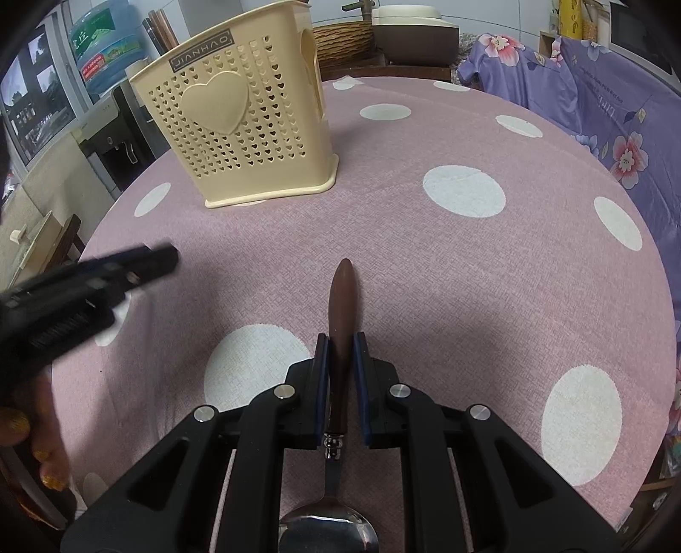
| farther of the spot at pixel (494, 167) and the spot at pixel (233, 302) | The spot at pixel (494, 167) |
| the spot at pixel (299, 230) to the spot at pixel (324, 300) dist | 2.6 inches |
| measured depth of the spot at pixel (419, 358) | 4.8 inches |
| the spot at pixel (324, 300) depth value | 5.9 inches |
